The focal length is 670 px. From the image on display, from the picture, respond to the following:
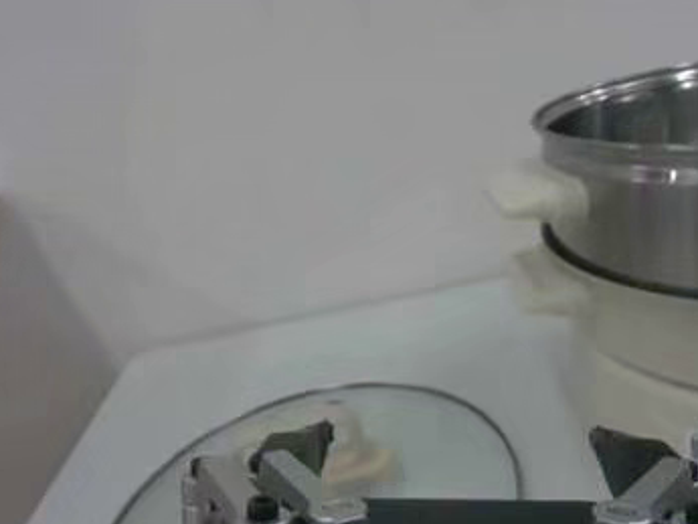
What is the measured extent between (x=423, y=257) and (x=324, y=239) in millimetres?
108

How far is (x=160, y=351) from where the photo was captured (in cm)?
74.3

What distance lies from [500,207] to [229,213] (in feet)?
1.32

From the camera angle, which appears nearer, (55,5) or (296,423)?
(296,423)

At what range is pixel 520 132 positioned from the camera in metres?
0.67

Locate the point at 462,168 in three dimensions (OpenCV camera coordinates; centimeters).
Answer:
(11.9, -9.6, 68.3)

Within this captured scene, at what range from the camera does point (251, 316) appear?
2.439 feet

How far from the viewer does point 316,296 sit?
0.73m

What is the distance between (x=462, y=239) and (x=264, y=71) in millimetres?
262

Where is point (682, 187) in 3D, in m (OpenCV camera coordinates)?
(0.151, -0.034, 0.283)

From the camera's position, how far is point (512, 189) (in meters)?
0.37

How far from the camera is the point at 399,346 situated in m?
0.62

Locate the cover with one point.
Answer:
(395,446)

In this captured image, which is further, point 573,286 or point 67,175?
point 67,175

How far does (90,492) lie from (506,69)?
519mm

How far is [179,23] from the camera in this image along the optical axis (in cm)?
64.1

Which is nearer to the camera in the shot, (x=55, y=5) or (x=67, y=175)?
(x=55, y=5)

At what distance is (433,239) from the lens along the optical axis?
0.71m
